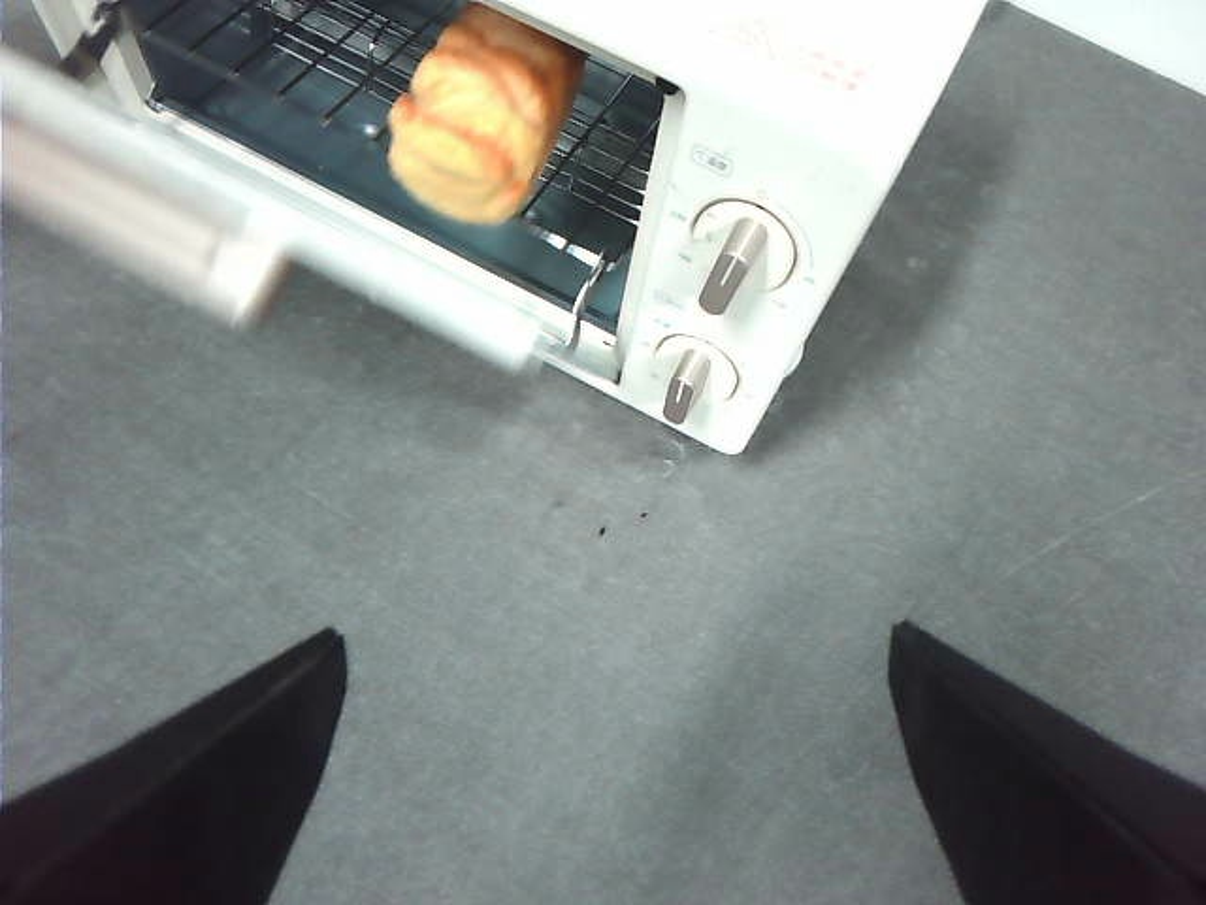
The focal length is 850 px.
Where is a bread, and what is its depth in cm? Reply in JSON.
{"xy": [475, 127], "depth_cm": 30.7}
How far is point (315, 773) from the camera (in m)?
0.11
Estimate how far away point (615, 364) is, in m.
0.39
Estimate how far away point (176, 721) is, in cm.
9.3
